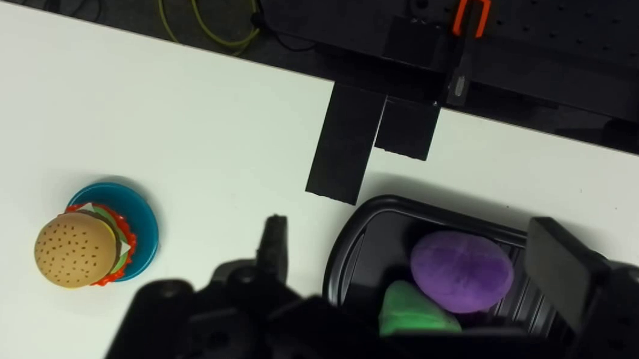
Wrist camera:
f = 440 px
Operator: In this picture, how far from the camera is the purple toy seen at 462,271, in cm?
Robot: 35.9 cm
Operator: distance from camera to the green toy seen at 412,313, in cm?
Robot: 37.1 cm
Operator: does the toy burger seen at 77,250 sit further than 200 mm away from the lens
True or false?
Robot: True
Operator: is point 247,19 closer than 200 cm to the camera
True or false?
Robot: True
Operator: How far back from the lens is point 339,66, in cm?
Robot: 46.5 cm
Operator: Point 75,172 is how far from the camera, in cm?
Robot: 44.8 cm
